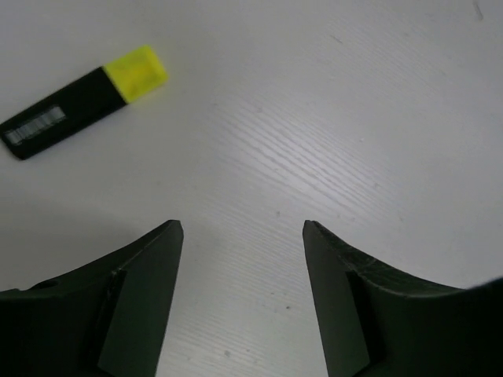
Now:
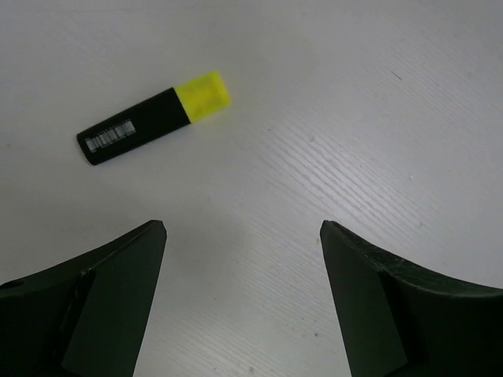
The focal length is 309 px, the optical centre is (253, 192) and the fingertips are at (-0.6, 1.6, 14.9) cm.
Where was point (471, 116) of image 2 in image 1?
[412, 76]
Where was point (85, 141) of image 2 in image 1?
[7, 134]
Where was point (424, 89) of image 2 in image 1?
[364, 52]
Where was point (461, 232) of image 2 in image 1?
[414, 188]
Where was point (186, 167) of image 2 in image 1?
[129, 153]
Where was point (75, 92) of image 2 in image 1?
out of view
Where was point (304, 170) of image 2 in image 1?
[255, 142]
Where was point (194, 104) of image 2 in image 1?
[128, 83]
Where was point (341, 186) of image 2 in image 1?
[295, 155]
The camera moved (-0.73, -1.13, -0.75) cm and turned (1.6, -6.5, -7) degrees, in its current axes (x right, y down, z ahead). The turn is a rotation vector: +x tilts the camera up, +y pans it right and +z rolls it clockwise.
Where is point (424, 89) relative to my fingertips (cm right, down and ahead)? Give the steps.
Match in image 1: (364, 52)
Lens distortion: small, but there's too little parallax to triangulate reliably
Depth: about 25.0 cm
Right of the camera: about 14.0 cm
Down from the camera: about -8.5 cm
Offset = (right, down, depth) - fingertips = (14.0, -8.5, 25.0) - (-0.6, 1.6, 14.9) = (14.6, -10.1, 10.1) cm
If I closed now, would that point be between the fingertips? no
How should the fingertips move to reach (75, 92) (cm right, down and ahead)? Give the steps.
Match in image 1: out of view, so can't triangulate
Depth: about 21.0 cm
Right of the camera: about -12.3 cm
Down from the camera: about -6.9 cm
Offset = (right, down, depth) - fingertips = (-12.3, -6.9, 21.0) - (-0.6, 1.6, 14.9) = (-11.7, -8.5, 6.1) cm
If I closed now, would that point be between the fingertips? no
